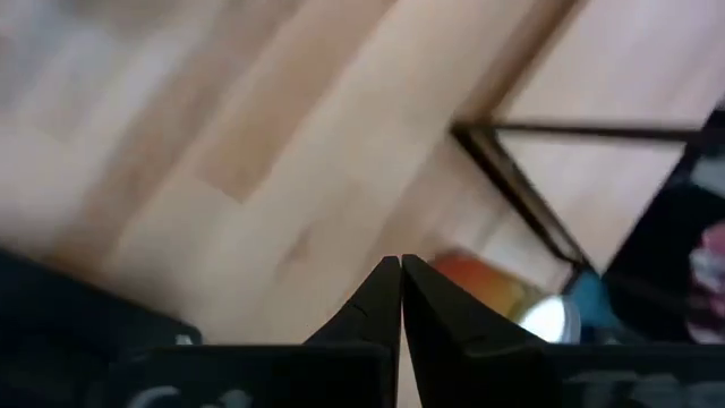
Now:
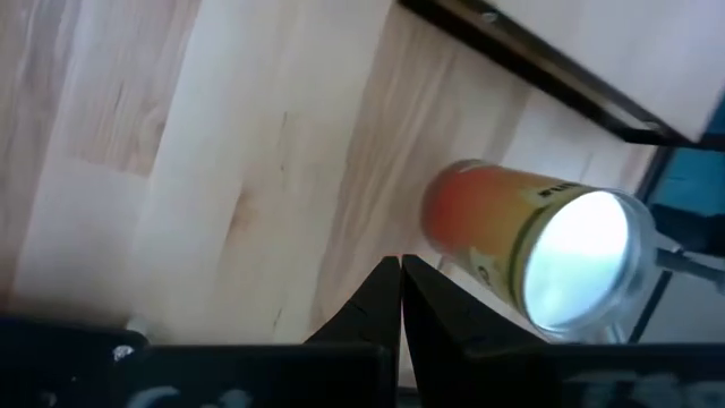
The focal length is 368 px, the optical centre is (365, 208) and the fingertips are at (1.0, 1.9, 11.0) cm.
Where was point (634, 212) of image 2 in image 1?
[568, 309]
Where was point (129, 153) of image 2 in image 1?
[236, 182]
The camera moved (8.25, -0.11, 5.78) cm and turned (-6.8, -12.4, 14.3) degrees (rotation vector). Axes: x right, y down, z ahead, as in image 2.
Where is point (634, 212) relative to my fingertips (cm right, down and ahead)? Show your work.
Same point in image 1: (568, 309)
Lens distortion: small
Without the rotation = (568, 309) rotated by (6.8, 12.4, -14.3) degrees = (699, 205)
Disparity in x = 699 - 634 = 65 px
Pixels from centre = 699 - 365 = 334 px
Depth = (focal length * move right - pixels from centre * move ahead) / disparity = (368 * 8.25 - 334 * 5.78) / 65 = (3036 - 1930.52) / 65 = 1105.48 / 65 = 17.0 cm
Right of the camera: about 12.6 cm
Down from the camera: about 0.2 cm
Offset = (right, down, depth) - fingertips = (12.6, 0.2, 17.0) - (1.0, 1.9, 11.0) = (11.6, -1.7, 6.0) cm
Between the fingers? no
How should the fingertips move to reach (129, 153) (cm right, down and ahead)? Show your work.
Same point in image 1: (236, 182)
Lens distortion: small
Without the rotation = (236, 182) rotated by (6.8, 12.4, -14.3) degrees = (311, 162)
Disparity in x = 311 - 129 = 182 px
Pixels from centre = 311 - 365 = -54 px
Depth = (focal length * move right - pixels from centre * move ahead) / disparity = (368 * 8.25 - (-54) * 5.78) / 182 = (3036 - (-312.12)) / 182 = 3348.12 / 182 = 18.4 cm
Right of the camera = (x - centre x) * depth / focal length = (129 - 365) * 18.4 / 368 = -11.8 cm
Down from the camera = (y - centre y) * depth / focal length = (153 - 208) * 18.4 / 368 = -2.7 cm
Offset = (right, down, depth) - fingertips = (-11.8, -2.7, 18.4) - (1.0, 1.9, 11.0) = (-12.8, -4.6, 7.4) cm
Between the fingers? no
